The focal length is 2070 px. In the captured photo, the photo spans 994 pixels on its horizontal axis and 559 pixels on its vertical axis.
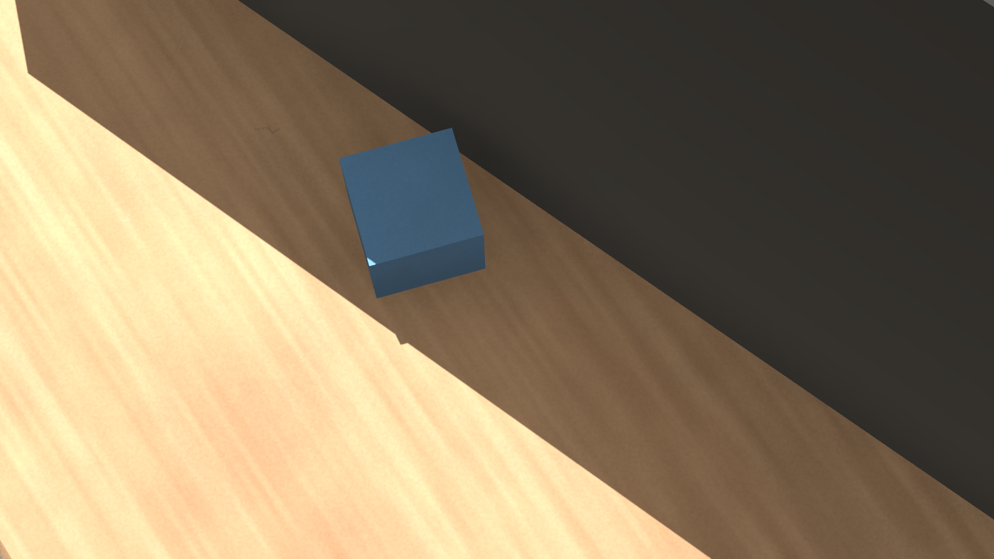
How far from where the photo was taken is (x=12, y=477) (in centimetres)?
49.3

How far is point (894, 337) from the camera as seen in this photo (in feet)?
1.400

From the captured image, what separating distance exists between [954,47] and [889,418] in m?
0.183

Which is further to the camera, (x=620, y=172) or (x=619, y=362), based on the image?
(x=619, y=362)

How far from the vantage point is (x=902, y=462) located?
49.3cm

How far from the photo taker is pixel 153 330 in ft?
1.650

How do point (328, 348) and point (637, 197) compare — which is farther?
point (328, 348)

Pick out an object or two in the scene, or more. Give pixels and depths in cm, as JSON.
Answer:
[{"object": "cube", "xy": [414, 212], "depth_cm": 48.2}]

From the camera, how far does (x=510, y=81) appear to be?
44.6 cm

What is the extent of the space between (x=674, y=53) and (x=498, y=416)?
0.146 meters

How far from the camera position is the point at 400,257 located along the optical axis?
0.479 m

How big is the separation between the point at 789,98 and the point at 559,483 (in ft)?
0.524

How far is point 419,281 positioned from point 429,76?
53 mm

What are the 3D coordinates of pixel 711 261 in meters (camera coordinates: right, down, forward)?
(0.048, -0.004, 0.461)

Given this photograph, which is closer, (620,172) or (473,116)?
(620,172)

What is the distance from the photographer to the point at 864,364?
1.488 ft

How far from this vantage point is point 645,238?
0.478m

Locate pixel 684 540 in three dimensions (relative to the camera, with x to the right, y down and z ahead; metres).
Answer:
(0.044, 0.062, 0.488)
